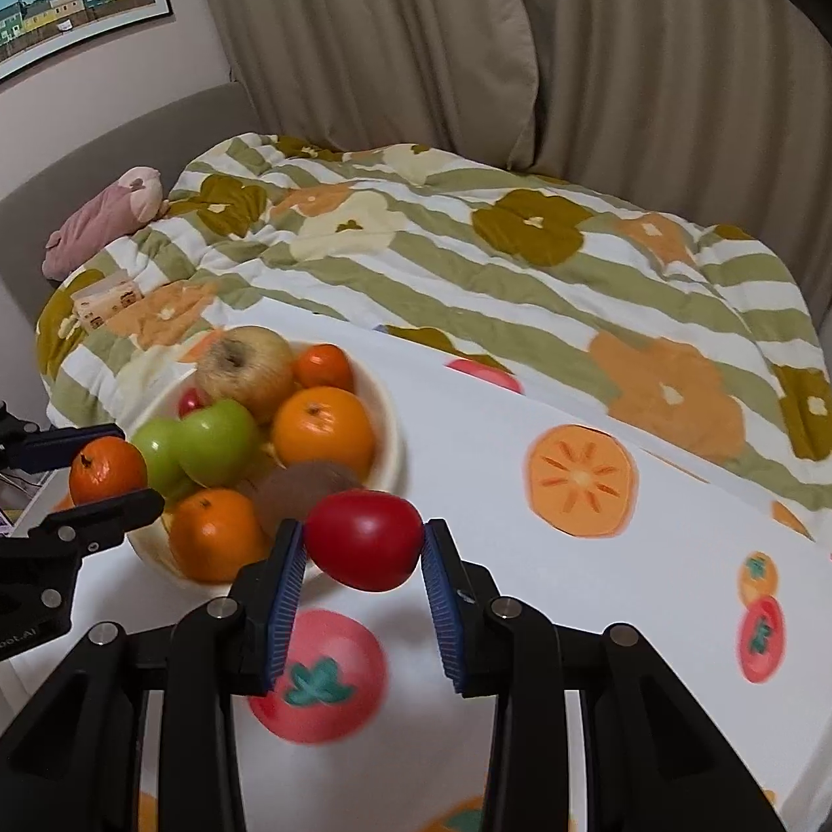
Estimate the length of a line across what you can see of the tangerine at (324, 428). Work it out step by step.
True size ≈ 6.1 cm
Edge pixels: (274, 419), (375, 439)
Size in pixels = √((375 - 274)² + (439 - 419)²) = 103 px
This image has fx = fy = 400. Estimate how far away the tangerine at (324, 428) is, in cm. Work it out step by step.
Distance from the camera = focal length × true size / size in pixels = 400 × 6.1 / 103 = 23.7 cm
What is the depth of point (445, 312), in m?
0.636
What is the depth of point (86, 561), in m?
0.251
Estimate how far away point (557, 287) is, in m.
0.613
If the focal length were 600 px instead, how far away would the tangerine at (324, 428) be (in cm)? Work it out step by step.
Distance from the camera = focal length × true size / size in pixels = 600 × 6.1 / 103 = 35.5 cm
